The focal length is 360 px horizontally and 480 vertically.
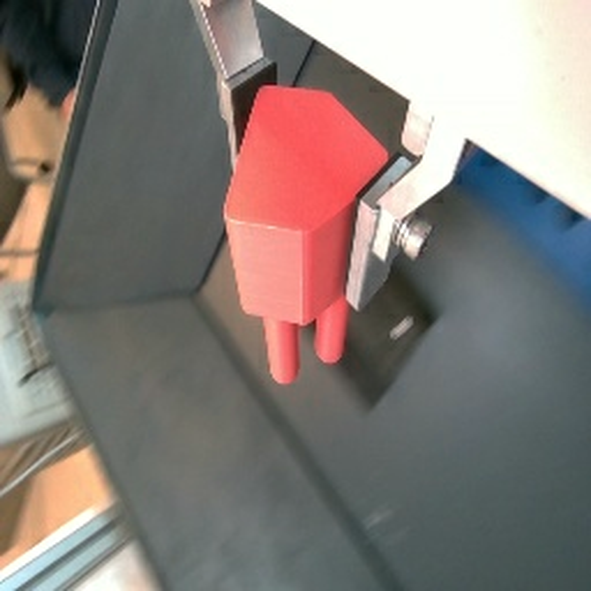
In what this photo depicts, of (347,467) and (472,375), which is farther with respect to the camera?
(347,467)

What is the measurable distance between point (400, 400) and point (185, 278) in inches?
13.14

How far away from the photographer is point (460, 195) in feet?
1.204

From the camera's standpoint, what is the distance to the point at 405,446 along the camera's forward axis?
41.7 centimetres

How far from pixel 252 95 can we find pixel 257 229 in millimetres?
53

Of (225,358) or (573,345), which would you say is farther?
(225,358)

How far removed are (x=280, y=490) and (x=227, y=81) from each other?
0.416 metres

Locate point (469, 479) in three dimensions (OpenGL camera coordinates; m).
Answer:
(0.194, -0.148, -0.383)

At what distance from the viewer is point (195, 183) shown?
1.601 feet

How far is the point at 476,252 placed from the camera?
1.193 ft

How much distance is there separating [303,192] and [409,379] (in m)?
0.340

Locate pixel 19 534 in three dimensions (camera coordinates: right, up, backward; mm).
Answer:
(-1985, -1322, -2635)

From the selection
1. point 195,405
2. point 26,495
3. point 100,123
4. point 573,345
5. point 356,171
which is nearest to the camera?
point 356,171

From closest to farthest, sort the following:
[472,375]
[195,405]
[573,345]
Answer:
1. [573,345]
2. [472,375]
3. [195,405]

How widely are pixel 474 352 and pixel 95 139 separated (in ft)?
1.591

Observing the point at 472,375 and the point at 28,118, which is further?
the point at 28,118

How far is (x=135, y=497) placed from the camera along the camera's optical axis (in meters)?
0.460

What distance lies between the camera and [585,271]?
0.925 ft

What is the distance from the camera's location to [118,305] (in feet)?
1.826

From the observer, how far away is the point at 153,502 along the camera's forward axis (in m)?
0.458

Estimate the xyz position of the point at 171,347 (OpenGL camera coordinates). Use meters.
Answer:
(-0.173, -0.058, -0.533)

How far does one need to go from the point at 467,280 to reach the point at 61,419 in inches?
39.82

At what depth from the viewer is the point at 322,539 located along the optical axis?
44.5cm
